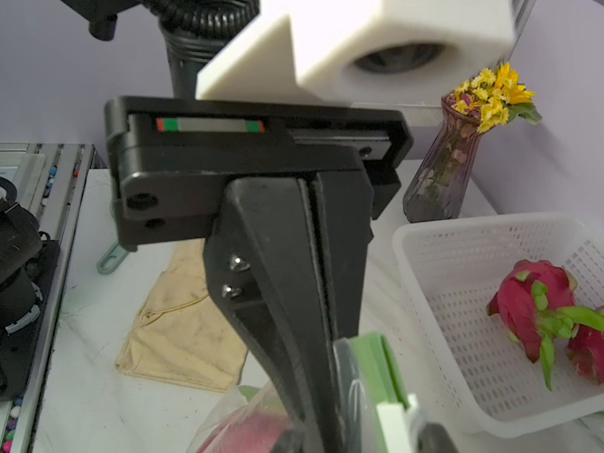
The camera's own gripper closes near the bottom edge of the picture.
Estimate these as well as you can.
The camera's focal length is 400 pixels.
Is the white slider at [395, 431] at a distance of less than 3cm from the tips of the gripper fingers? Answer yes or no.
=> yes
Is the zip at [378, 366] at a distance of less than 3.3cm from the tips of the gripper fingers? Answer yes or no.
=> yes
